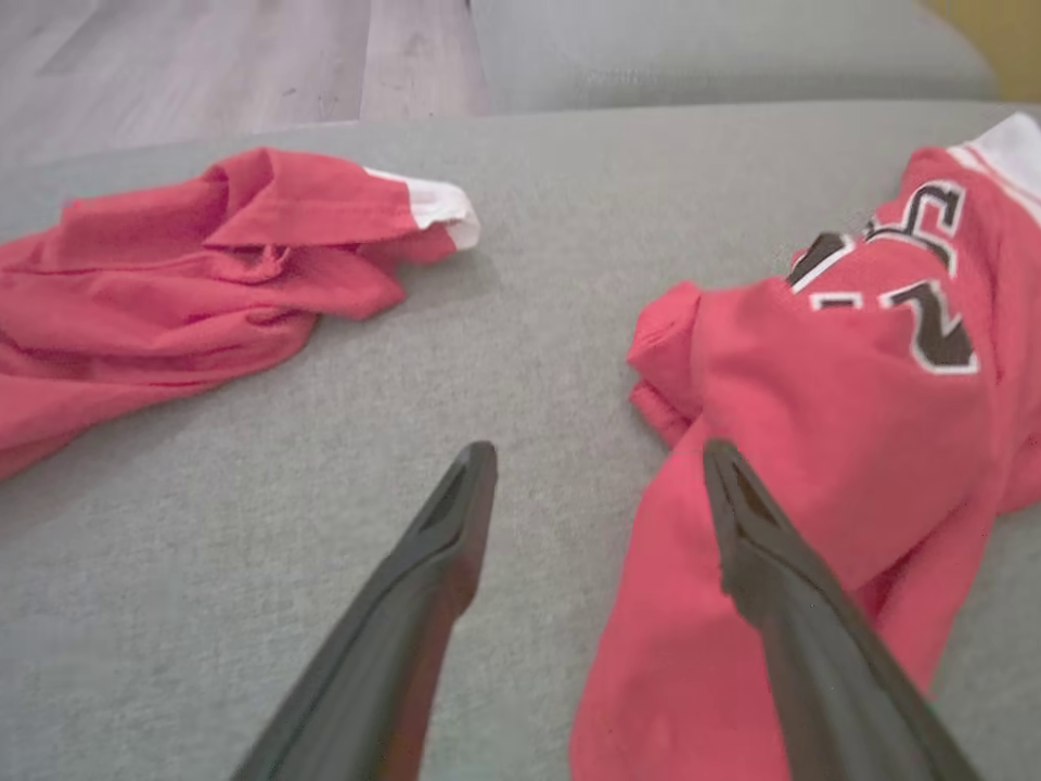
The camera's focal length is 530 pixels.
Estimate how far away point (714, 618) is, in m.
0.132
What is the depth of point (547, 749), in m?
0.148
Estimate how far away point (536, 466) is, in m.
0.189
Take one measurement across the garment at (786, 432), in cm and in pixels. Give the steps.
True size ≈ 14.6 cm
Edge pixels: (665, 293), (953, 622)
Apparent size = sqrt((953 - 665)^2 + (622 - 293)^2) = 437 px
